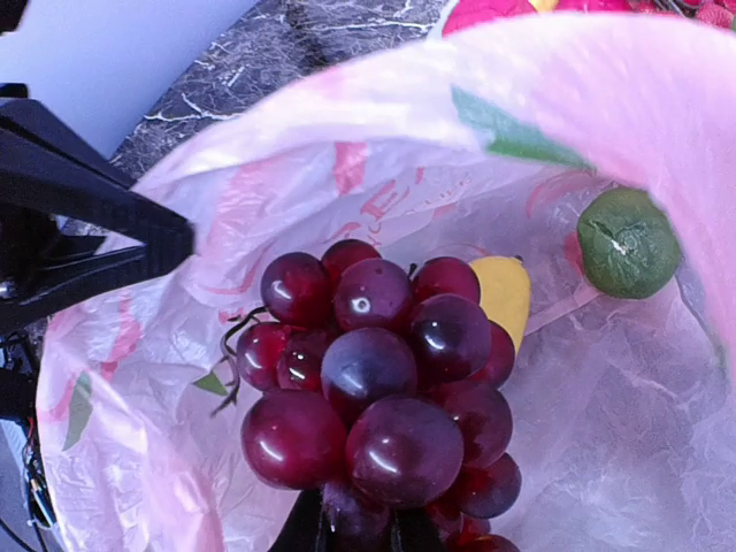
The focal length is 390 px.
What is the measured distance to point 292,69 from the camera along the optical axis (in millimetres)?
432

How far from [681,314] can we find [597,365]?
0.272ft

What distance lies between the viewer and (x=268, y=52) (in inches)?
18.27

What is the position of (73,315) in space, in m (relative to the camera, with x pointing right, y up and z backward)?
(-0.106, -0.015, -0.120)

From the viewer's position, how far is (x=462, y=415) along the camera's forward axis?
8.0 cm

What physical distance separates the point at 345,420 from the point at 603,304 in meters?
0.24

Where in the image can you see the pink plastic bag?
[598,115]

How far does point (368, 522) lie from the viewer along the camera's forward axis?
0.211ft

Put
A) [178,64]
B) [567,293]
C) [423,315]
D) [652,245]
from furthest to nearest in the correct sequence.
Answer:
1. [178,64]
2. [567,293]
3. [652,245]
4. [423,315]

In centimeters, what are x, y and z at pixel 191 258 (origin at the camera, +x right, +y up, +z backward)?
(-5.2, 0.6, -11.6)

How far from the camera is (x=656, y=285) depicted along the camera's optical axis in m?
0.20

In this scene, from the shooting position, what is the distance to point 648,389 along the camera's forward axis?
0.21m

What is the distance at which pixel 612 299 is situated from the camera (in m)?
0.24

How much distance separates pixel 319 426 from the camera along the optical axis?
73 mm

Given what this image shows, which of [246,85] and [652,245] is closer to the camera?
[652,245]

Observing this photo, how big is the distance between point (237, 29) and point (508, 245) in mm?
535

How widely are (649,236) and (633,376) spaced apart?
99 mm

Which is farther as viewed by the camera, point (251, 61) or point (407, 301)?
point (251, 61)
